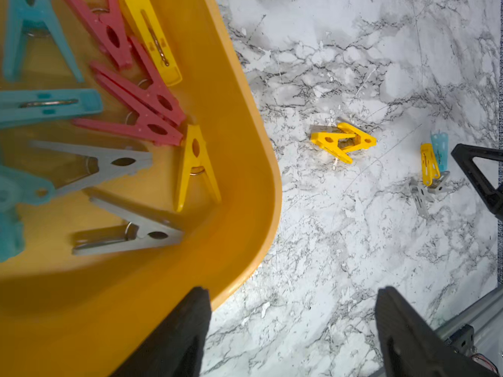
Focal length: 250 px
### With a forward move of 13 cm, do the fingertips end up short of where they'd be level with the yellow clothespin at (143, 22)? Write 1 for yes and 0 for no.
0

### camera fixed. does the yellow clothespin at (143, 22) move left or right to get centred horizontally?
right

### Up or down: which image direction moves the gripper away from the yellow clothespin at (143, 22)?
down

